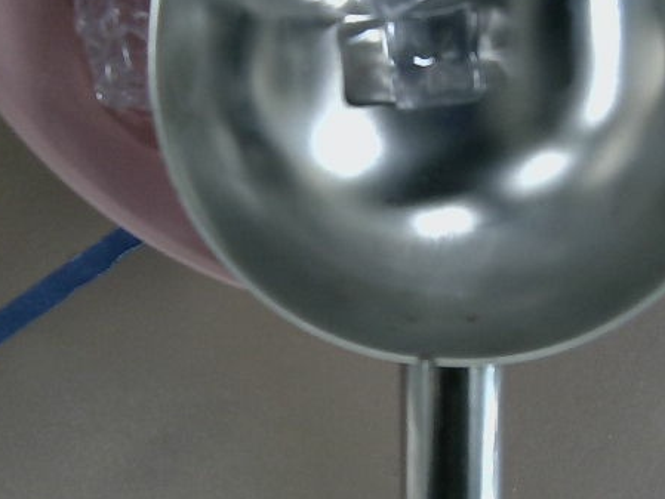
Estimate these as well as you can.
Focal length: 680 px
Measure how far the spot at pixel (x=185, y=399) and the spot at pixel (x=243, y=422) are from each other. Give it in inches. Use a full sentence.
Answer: The Euclidean distance from the spot at pixel (x=185, y=399) to the spot at pixel (x=243, y=422) measures 0.9in.
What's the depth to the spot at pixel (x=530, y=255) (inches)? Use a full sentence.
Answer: Along the camera's viewing axis, the spot at pixel (x=530, y=255) is 4.6in out.
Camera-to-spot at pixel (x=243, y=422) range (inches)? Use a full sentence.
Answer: The camera sees the spot at pixel (x=243, y=422) at a depth of 10.1in.
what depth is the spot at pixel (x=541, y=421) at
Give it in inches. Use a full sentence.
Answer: The distance from the camera to the spot at pixel (x=541, y=421) is 10.1in.
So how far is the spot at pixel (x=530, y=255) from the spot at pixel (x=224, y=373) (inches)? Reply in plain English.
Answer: Straight-line distance, the spot at pixel (x=530, y=255) to the spot at pixel (x=224, y=373): 6.3in.
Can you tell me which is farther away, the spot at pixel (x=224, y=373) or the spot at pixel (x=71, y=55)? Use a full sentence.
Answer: Of the spot at pixel (x=224, y=373) and the spot at pixel (x=71, y=55), the one with the larger depth is the spot at pixel (x=224, y=373).
